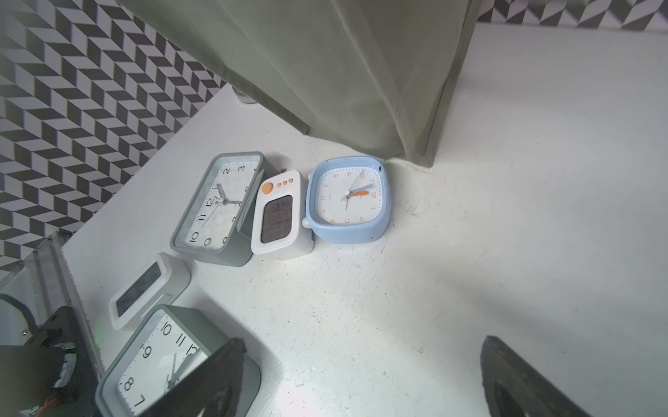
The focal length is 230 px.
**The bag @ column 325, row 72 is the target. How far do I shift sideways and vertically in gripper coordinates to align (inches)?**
0.5 inches left, 3.9 inches up.

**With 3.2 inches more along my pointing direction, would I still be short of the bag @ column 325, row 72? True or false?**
True.

